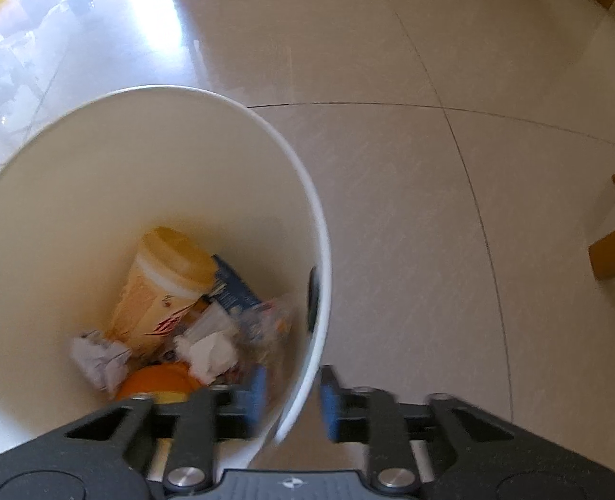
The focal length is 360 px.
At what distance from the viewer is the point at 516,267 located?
17.42 inches

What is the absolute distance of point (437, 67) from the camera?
23.50 inches

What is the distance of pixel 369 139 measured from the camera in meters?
0.514

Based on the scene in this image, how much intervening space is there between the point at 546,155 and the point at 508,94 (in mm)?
153

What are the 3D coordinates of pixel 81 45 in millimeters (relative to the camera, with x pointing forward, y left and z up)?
(650, 550, 538)

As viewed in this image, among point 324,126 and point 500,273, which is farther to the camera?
point 324,126

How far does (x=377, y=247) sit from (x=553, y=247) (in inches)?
11.48

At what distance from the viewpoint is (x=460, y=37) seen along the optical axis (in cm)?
65.4

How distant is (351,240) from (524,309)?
0.259 meters

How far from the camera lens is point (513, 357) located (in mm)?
394

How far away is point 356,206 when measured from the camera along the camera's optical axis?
1.537 feet

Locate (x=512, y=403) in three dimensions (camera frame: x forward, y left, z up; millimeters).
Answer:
(372, -267, -188)

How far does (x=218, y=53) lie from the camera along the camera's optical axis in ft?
1.957

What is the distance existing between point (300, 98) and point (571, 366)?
584 mm

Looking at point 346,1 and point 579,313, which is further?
point 346,1

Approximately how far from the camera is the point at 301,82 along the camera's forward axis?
1.840 ft

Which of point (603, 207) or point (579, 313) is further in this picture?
point (603, 207)

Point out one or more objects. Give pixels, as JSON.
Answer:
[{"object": "blue carton", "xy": [233, 289]}, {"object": "yellow-lidded cup", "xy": [166, 275]}]
